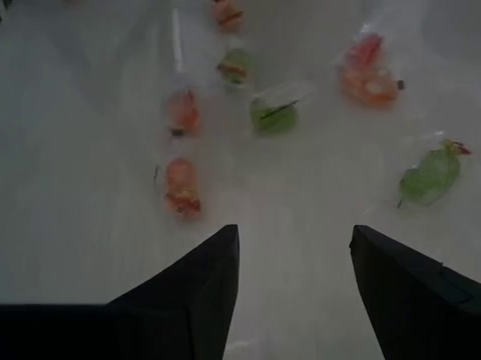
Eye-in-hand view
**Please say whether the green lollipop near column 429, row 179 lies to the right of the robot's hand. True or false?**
True

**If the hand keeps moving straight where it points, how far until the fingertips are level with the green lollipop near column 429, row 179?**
About 4.3 inches

